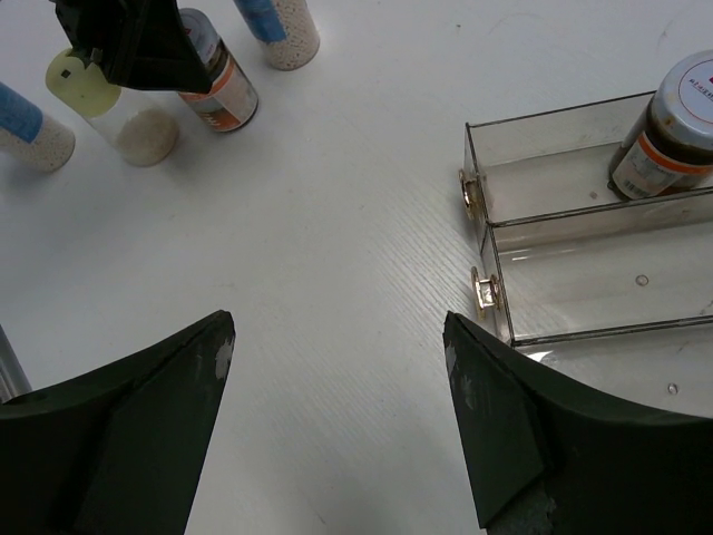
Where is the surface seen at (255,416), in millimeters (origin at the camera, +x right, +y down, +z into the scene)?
(-82, 116, 355)

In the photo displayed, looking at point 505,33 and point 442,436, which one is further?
point 505,33

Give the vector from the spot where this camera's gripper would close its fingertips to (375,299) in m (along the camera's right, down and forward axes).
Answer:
(0.022, 0.004, 0.210)

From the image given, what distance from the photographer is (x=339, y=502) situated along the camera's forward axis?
324 millimetres

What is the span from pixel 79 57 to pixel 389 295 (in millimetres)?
321

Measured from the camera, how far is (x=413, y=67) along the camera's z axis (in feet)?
1.351

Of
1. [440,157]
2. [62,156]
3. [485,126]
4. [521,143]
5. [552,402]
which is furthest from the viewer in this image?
[62,156]

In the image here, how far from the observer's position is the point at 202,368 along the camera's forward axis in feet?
0.389

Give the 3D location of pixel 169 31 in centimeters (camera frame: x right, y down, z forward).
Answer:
(-13.3, -17.2, 30.6)

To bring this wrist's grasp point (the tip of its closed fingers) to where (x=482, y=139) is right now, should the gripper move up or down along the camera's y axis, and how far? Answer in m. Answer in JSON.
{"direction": "up", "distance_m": 0.119}

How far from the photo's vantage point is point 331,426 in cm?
34.0

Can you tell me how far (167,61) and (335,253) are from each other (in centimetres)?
19.5

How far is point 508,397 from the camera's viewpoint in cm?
8.9

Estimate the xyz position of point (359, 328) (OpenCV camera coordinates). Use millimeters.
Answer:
(2, 44, 356)

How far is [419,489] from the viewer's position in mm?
315

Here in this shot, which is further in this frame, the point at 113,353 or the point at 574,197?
the point at 113,353

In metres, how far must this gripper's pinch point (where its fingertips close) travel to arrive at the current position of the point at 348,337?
0.210

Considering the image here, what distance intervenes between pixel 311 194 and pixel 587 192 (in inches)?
9.14

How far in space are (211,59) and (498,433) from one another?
0.372 meters

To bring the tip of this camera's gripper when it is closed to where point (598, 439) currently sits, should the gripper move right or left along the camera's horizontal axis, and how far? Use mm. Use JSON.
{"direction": "right", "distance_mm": 38}

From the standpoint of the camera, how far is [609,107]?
1.009ft

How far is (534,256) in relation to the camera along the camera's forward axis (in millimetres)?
341

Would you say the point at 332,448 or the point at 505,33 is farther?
the point at 505,33

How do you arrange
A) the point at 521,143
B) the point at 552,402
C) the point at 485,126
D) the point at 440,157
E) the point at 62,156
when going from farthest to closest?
the point at 62,156
the point at 440,157
the point at 521,143
the point at 485,126
the point at 552,402

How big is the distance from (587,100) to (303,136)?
0.252 meters

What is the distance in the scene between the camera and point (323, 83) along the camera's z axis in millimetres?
429

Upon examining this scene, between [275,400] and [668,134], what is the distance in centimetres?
32.9
